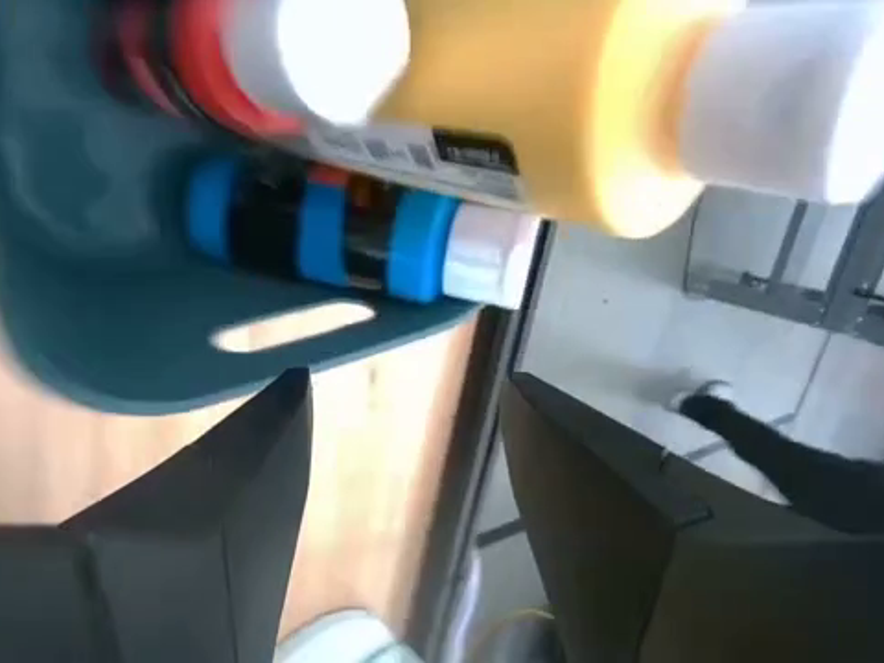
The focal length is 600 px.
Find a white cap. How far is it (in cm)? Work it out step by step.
Position in the image: (315, 52)
Endpoints: (229, 62), (406, 62)
Apparent size = 406 - 229 = 177 px
Real size ≈ 3.3 cm
Depth = focal length × real size / apparent size = 600 × 3.3 / 177 = 11.2 cm
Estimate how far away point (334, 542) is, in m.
0.31
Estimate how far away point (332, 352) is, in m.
0.17
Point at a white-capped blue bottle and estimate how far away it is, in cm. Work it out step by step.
Position in the image: (319, 223)
Endpoints: (186, 200), (530, 264)
Apparent size = √((530 - 186)² + (264 - 200)²) = 350 px
Real size ≈ 10.7 cm
Depth = focal length × real size / apparent size = 600 × 10.7 / 350 = 18.3 cm
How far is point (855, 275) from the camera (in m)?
1.84
